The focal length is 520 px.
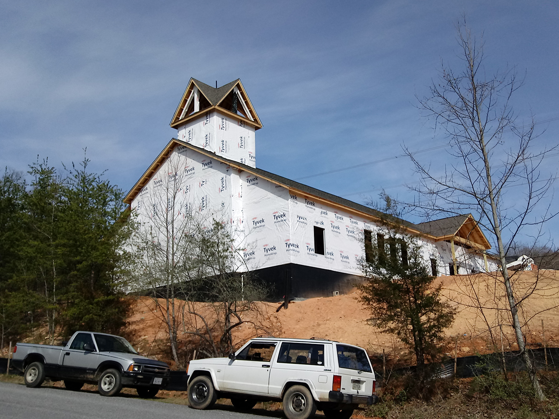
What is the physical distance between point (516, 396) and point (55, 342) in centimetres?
2066

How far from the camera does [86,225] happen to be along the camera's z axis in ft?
81.9

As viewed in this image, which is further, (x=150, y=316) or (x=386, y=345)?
(x=150, y=316)

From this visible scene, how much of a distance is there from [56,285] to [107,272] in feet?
8.55

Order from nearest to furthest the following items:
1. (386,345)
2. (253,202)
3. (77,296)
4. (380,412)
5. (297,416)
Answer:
1. (297,416)
2. (380,412)
3. (386,345)
4. (77,296)
5. (253,202)

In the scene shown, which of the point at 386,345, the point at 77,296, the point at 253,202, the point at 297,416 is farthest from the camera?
the point at 253,202

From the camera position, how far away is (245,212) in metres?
29.7

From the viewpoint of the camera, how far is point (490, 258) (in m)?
12.0

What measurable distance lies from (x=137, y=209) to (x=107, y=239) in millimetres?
9781

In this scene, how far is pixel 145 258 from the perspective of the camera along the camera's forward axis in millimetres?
27733

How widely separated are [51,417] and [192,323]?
565 inches

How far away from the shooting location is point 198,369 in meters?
12.9

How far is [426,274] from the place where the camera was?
47.9ft

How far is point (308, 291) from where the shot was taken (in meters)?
27.4

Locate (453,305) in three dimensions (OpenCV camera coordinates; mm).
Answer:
(7974, 4392, 23723)

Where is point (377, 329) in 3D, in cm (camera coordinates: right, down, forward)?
(372, 457, 1978)

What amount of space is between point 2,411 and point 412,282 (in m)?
10.1

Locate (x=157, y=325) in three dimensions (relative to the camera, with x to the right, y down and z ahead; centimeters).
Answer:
(-589, 562, 2583)

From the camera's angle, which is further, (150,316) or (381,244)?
(150,316)

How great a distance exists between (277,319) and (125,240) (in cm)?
850

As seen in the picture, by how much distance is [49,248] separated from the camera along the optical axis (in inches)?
977

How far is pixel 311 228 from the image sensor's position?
28479mm

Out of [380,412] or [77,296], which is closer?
[380,412]
